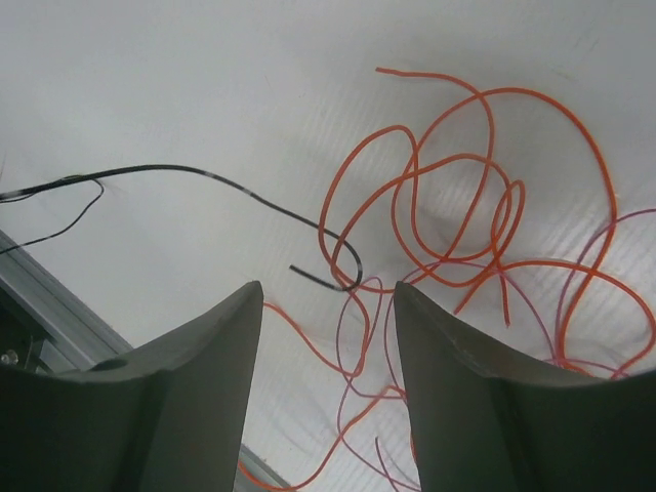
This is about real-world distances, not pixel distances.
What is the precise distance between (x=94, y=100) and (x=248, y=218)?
0.15m

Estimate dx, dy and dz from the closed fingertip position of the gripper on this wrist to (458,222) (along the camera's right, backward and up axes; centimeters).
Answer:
(6.4, -5.0, 2.9)

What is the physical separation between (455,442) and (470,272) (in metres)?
0.13

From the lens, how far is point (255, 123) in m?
0.24

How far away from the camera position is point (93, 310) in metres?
0.31

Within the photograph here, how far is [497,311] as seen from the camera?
196mm

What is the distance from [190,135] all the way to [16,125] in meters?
0.18

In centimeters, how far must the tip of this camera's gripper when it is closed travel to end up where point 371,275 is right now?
7.3

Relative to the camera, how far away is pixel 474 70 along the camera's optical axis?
0.625 feet

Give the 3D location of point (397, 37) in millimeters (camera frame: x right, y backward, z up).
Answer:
(33, -202, 104)

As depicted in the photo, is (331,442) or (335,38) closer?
(335,38)

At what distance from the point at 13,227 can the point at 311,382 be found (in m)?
0.29

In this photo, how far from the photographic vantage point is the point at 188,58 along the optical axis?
0.815ft

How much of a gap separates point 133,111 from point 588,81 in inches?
10.40

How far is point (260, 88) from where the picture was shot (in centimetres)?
23.2

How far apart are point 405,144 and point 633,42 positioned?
0.10m

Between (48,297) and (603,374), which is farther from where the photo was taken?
(48,297)

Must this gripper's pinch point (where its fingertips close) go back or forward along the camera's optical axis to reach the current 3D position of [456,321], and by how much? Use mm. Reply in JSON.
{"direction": "back", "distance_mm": 44}

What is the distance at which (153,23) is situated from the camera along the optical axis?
25.5 cm

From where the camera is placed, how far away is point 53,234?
1.040ft

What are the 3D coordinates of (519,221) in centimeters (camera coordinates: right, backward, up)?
(8.8, -18.9, 1.1)

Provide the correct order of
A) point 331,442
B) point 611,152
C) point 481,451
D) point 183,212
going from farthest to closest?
point 183,212, point 331,442, point 611,152, point 481,451

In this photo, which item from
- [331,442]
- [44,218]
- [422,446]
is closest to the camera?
[422,446]

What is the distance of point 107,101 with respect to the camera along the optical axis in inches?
10.93

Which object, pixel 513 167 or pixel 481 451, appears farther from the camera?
pixel 513 167

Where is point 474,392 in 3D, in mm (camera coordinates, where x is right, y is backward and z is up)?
(25, -69, -25)

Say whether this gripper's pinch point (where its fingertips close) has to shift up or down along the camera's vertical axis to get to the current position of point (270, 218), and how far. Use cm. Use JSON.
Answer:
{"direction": "up", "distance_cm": 3.3}
